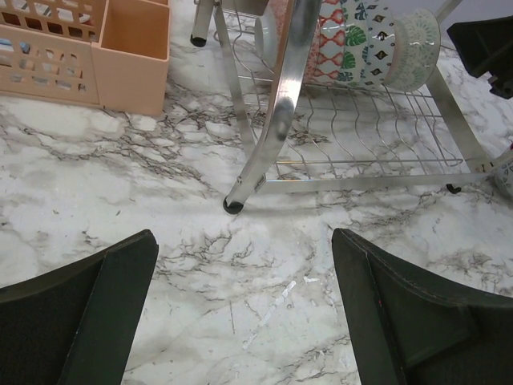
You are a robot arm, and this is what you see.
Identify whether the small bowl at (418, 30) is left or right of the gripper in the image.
Right
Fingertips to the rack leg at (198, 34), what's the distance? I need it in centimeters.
~38.7 cm
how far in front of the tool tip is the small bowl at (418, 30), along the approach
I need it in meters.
~0.356 m
